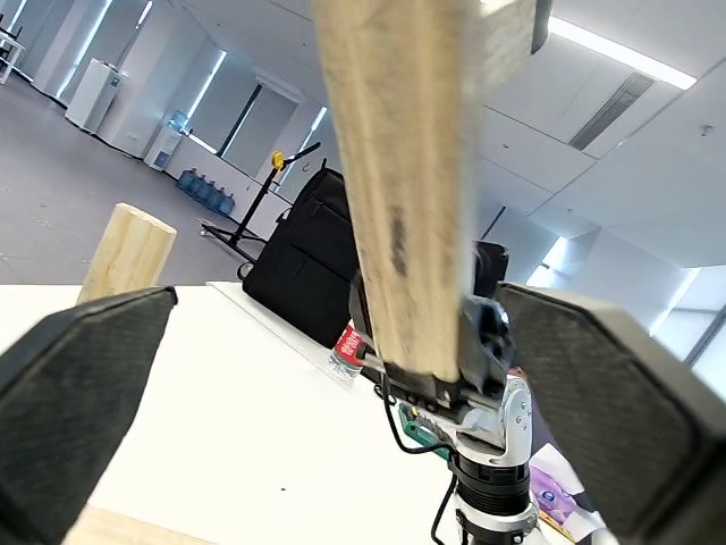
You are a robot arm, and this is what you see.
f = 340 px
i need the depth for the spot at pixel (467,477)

approx. 32.5 centimeters

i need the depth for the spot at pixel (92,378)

approx. 6.2 centimeters

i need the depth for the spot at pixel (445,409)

approx. 23.3 centimeters

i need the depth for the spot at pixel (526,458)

approx. 32.3 centimeters

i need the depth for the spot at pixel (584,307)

approx. 6.4 centimeters

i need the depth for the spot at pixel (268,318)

approx. 90.2 centimeters

